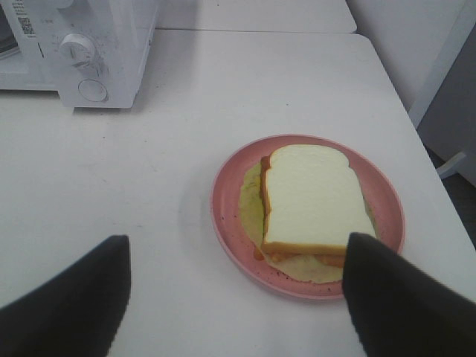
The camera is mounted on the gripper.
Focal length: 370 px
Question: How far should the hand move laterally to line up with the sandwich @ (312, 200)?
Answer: 3.2 inches right

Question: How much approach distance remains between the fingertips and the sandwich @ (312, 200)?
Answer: 9.3 inches

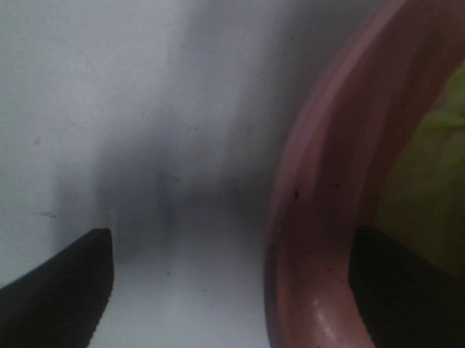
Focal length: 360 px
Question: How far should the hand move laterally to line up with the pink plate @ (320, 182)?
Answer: 1.1 inches right

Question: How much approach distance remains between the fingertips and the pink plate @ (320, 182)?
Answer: 0.3 inches

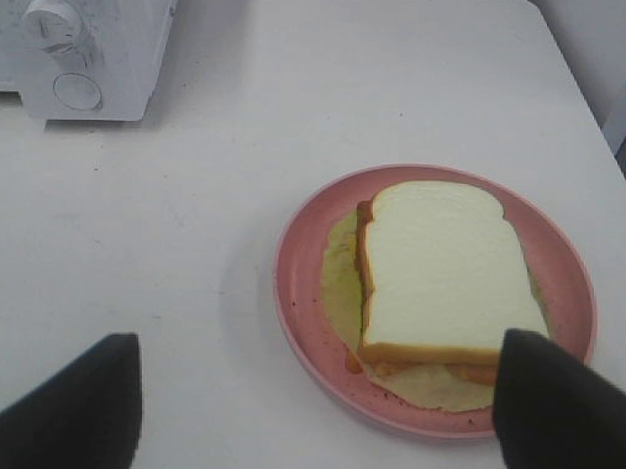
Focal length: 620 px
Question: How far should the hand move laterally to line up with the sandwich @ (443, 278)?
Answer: 3.2 inches right

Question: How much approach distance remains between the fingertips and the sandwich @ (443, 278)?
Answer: 9.2 inches

